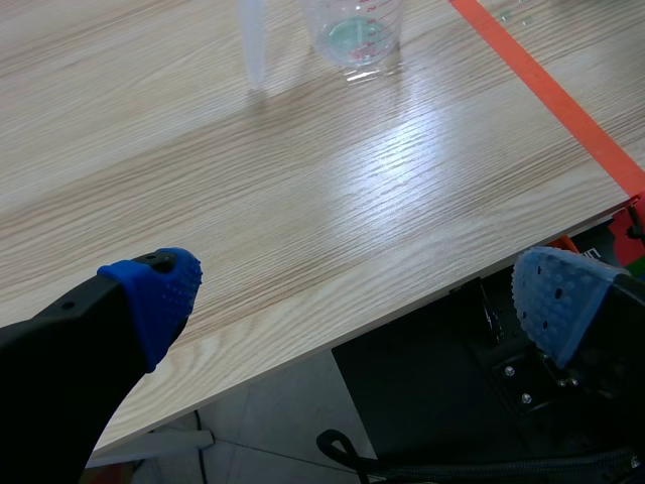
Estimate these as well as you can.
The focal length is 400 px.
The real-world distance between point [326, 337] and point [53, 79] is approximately thirty-five centimetres.
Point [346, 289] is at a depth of twenty-five centimetres.
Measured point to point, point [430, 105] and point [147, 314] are twenty-seven centimetres apart.
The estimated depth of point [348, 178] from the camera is twenty-nine centimetres.
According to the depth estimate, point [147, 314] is nine centimetres from the camera.
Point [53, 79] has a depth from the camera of thirty-seven centimetres.
